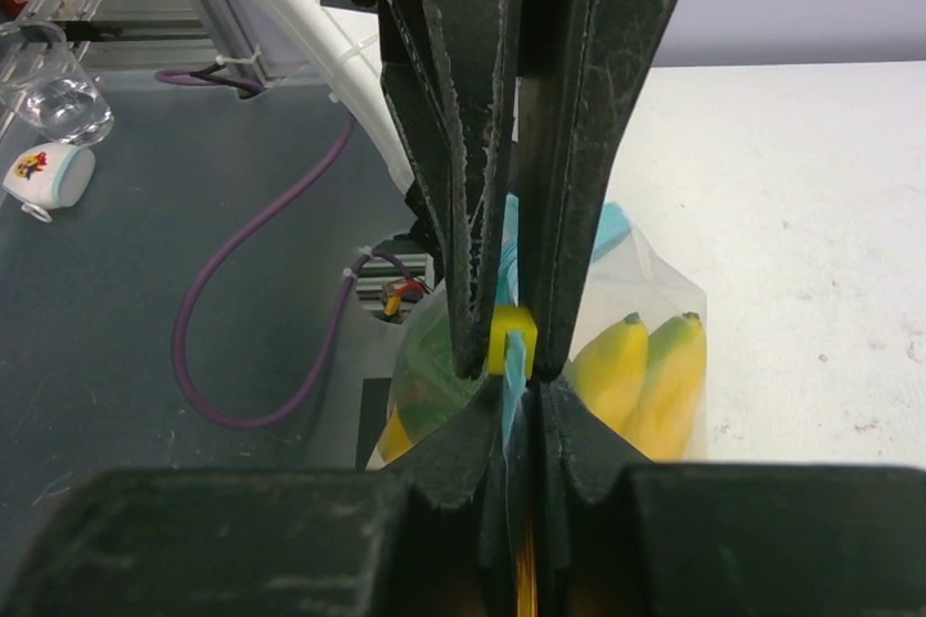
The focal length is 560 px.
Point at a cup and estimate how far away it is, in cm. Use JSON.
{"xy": [43, 175], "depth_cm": 51.8}
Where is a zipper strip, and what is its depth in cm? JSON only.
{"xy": [513, 365], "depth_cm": 9.9}
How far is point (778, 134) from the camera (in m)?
0.58
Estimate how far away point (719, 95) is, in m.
0.61
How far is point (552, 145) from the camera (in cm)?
9.0
